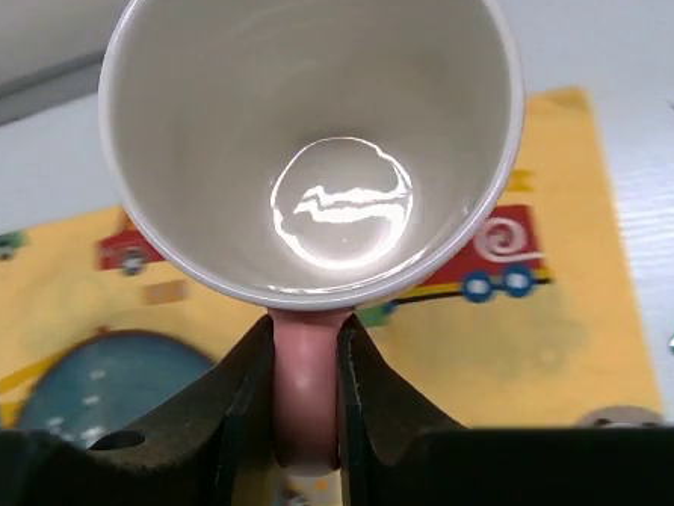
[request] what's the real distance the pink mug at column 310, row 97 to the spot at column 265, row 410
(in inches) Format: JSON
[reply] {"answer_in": 3.2}
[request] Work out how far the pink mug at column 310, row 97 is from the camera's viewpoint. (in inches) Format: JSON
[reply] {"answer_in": 5.9}
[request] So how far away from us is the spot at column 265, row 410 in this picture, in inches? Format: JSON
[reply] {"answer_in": 4.1}
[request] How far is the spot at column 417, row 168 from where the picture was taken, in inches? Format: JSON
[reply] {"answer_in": 6.1}
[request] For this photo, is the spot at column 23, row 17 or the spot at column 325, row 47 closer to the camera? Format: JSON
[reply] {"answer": "spot at column 325, row 47"}
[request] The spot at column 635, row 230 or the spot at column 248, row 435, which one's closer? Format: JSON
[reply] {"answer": "spot at column 248, row 435"}
